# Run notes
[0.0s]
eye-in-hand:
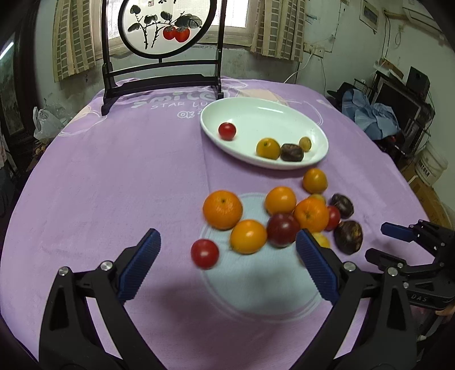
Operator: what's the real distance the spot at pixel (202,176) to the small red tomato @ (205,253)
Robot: About 12.2 cm
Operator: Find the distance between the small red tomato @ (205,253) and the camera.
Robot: About 15.3 cm
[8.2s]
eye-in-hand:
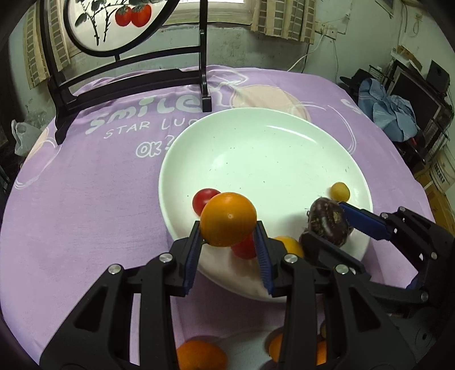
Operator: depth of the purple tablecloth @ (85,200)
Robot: About 17.3 cm
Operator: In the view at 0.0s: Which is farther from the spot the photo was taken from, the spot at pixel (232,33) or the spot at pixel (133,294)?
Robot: The spot at pixel (232,33)
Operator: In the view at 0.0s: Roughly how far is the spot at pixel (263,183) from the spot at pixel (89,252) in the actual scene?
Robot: About 25.3 cm
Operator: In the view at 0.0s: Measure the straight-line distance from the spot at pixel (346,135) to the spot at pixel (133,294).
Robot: About 52.2 cm
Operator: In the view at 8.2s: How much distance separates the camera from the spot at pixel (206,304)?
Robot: About 12.7 cm
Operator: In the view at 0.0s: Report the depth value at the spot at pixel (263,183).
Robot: About 25.0 cm
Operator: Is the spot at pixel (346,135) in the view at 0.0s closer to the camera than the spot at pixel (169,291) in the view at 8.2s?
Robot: No
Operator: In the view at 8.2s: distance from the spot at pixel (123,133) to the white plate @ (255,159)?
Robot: About 21.2 cm
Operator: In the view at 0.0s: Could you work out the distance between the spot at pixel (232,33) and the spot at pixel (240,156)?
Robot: About 102.0 cm
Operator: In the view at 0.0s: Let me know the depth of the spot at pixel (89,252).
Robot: About 14.8 cm
